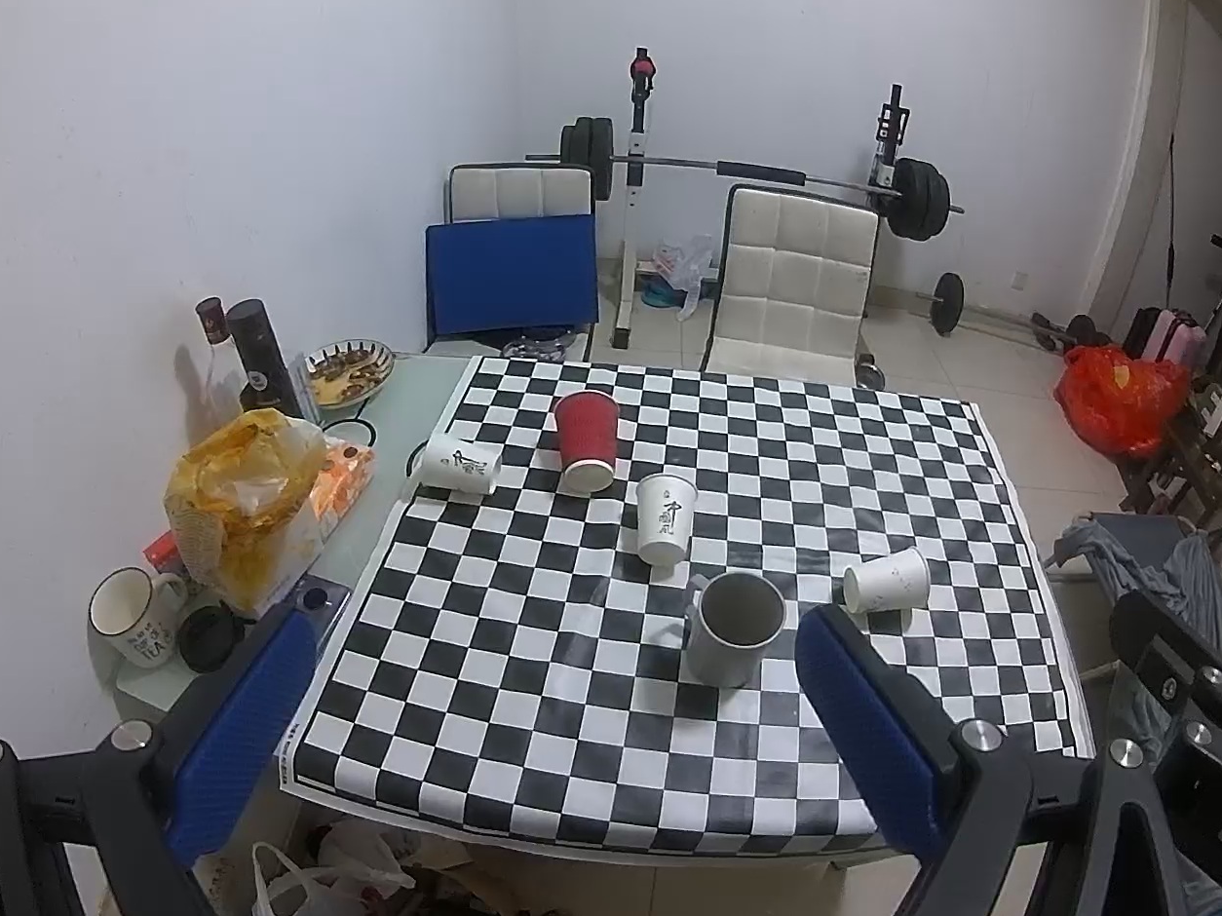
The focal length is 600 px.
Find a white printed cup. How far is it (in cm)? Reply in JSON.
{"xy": [666, 519], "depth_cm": 66.9}
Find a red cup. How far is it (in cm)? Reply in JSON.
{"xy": [588, 441], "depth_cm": 76.0}
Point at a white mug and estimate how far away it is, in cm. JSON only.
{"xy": [132, 614], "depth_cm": 56.3}
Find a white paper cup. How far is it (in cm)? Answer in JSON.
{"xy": [887, 580], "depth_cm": 58.5}
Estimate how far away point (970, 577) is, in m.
0.636
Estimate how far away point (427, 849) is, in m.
0.968
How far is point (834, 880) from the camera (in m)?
0.894
